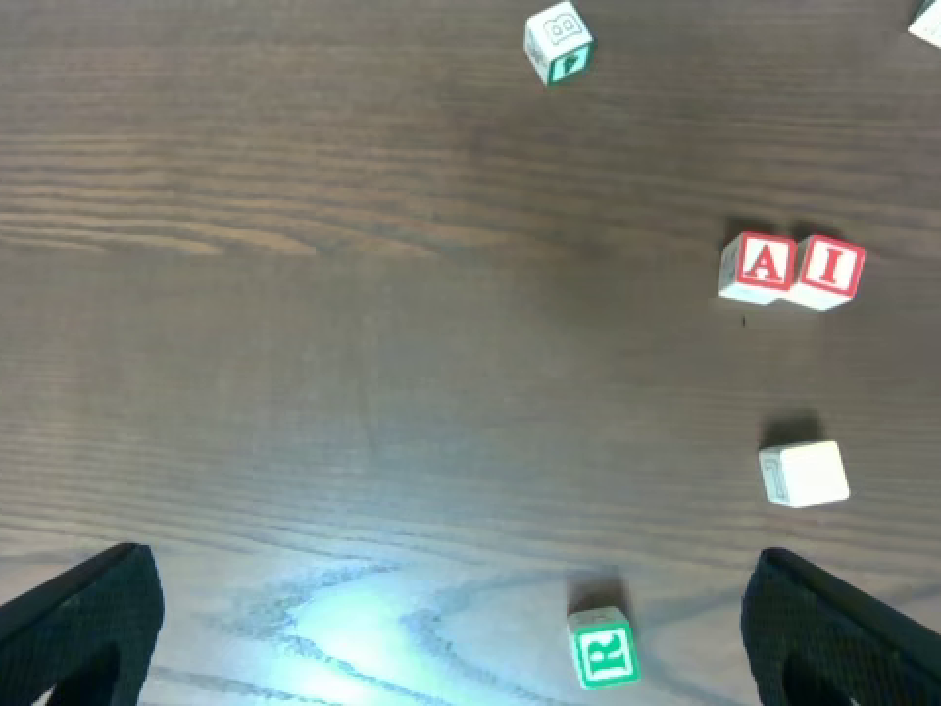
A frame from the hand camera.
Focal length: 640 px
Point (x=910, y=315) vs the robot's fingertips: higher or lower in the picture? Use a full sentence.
In the picture, point (x=910, y=315) appears higher than the robot's fingertips.
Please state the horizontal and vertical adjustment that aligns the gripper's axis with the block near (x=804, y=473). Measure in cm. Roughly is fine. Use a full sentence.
It's 19 centimetres right and 13 centimetres down in the gripper's frame.
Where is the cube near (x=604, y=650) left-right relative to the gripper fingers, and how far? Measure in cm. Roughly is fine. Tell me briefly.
From here, 8 centimetres right.
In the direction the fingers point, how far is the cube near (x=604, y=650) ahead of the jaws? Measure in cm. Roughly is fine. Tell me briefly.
15 centimetres from the fingertips.
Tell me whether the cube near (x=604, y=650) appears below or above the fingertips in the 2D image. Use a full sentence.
In the 2D image, the cube near (x=604, y=650) is below the fingertips.
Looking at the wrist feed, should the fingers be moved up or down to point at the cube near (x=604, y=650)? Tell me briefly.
Looks like down.
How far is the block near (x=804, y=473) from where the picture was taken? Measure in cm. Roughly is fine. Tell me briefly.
Maybe 33 centimetres.
